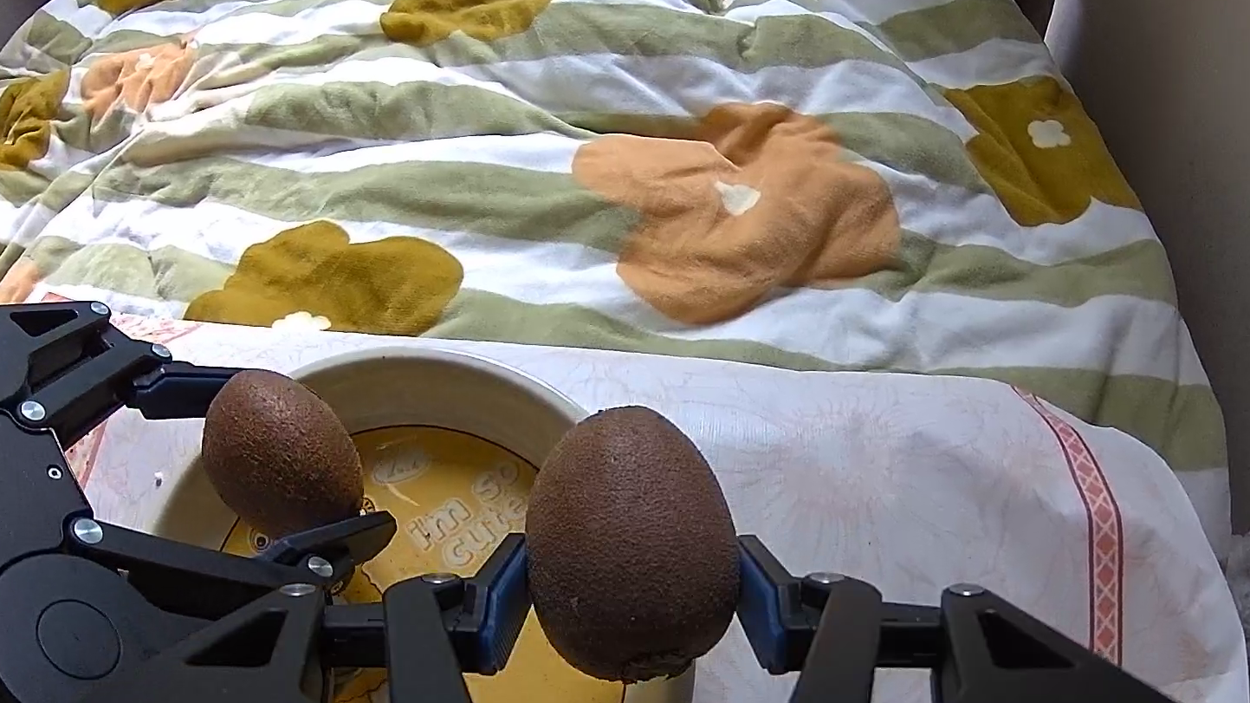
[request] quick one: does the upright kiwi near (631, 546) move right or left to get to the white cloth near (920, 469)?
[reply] right
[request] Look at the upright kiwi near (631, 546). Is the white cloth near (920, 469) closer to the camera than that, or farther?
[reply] farther
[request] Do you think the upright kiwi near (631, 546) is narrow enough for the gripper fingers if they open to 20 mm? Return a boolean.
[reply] false
